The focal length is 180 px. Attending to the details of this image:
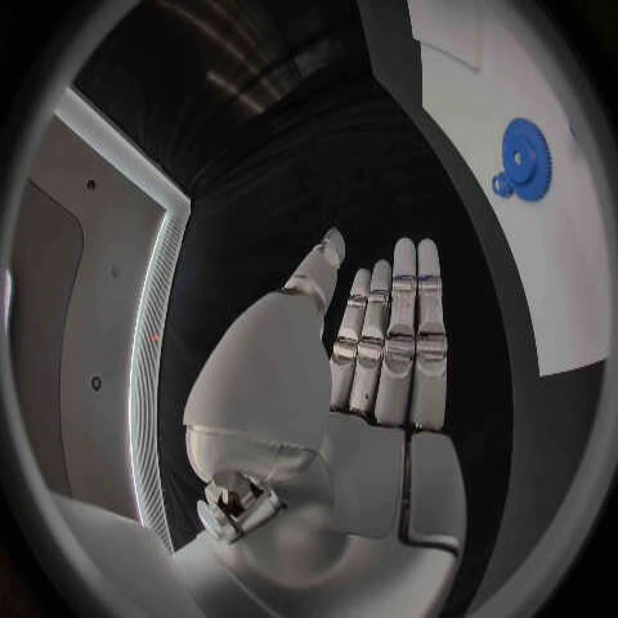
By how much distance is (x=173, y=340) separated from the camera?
3.347 ft

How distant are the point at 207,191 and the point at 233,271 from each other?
981mm

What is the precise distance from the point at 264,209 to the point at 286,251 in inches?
12.44

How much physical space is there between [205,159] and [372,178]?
146.8 cm

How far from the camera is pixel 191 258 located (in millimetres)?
1129

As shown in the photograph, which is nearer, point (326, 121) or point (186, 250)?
point (326, 121)

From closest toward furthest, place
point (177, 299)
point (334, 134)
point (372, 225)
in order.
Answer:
point (372, 225) < point (334, 134) < point (177, 299)

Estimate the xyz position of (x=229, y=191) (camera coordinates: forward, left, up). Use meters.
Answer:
(1.128, 0.621, 0.720)

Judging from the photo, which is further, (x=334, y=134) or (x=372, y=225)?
(x=334, y=134)

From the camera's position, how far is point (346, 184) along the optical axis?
73.2 centimetres

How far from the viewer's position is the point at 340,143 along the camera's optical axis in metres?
0.809

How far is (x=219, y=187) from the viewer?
48.11 inches

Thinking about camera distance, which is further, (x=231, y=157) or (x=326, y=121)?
(x=231, y=157)

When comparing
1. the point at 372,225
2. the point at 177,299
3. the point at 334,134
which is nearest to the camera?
the point at 372,225

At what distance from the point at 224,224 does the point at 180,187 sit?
976 millimetres

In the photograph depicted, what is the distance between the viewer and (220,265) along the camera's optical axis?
951 millimetres

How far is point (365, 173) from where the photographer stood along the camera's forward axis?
706 millimetres

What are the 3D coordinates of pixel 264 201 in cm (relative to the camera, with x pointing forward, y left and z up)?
(92.9, 27.4, 50.6)

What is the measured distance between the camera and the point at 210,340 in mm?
855

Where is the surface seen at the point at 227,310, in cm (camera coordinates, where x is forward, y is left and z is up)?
(84.8, 43.9, -0.8)

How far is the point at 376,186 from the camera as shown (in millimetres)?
668

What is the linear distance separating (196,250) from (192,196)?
0.768m

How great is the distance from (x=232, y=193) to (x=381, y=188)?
1.031 meters
